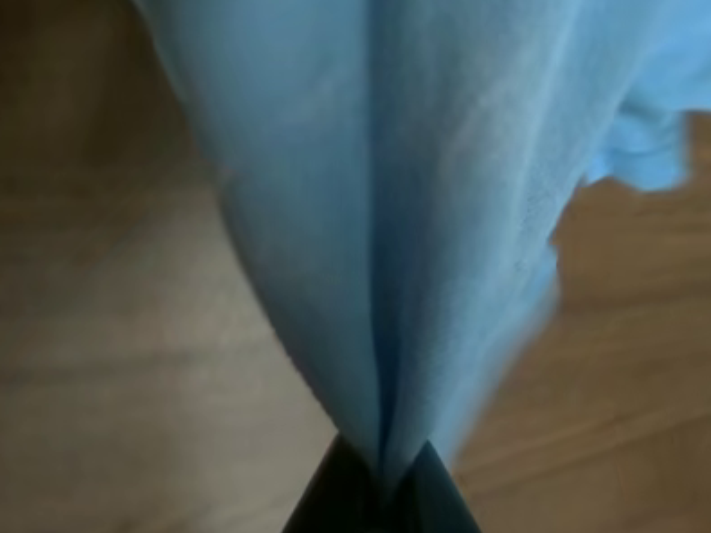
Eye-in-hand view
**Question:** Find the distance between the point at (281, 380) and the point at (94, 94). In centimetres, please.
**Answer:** 13.3

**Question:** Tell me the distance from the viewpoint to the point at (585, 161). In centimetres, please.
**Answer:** 23.5

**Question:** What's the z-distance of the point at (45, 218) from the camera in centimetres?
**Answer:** 19.2

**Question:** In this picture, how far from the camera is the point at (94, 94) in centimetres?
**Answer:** 17.8

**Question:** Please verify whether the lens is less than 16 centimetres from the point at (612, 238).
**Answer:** Nope.

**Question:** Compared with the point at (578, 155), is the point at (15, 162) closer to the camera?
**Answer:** Yep.

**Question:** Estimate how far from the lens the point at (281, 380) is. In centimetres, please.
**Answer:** 25.2

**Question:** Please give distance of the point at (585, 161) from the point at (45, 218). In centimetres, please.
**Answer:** 20.1

